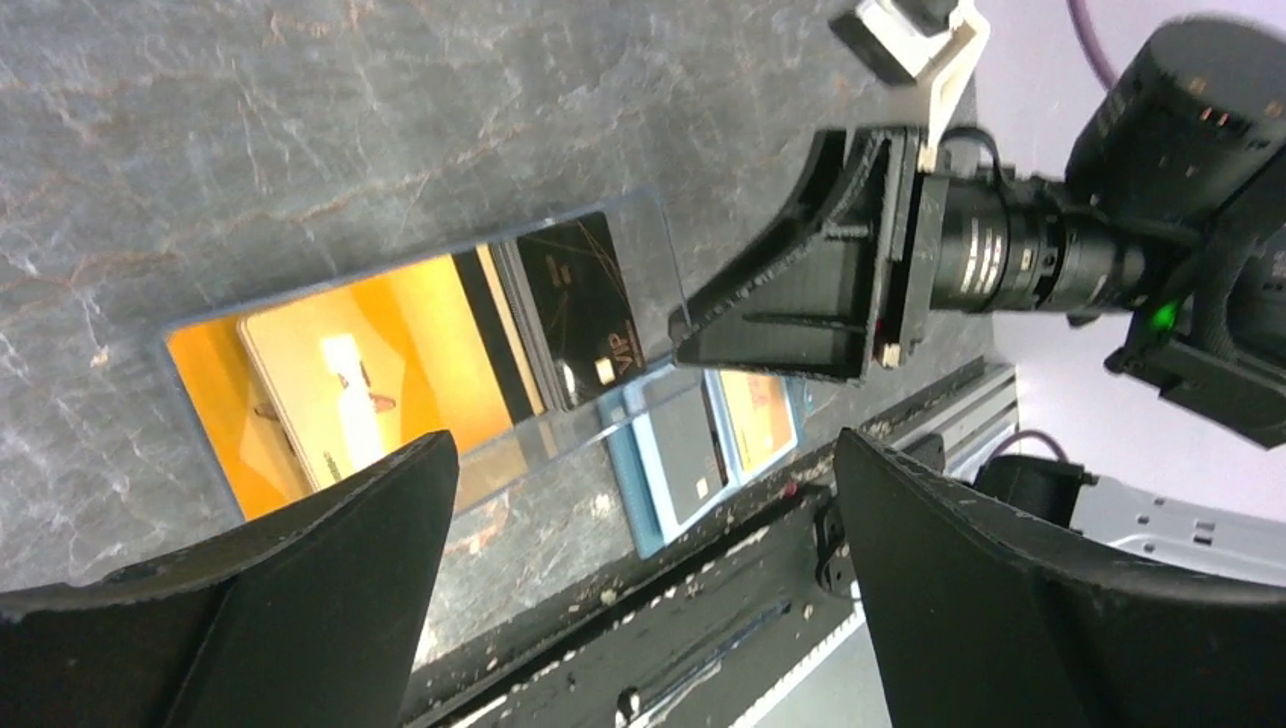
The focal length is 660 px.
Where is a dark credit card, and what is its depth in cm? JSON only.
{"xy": [564, 254], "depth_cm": 31.1}
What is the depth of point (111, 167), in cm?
21.7
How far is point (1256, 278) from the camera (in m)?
0.248
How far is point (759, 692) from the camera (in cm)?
44.8
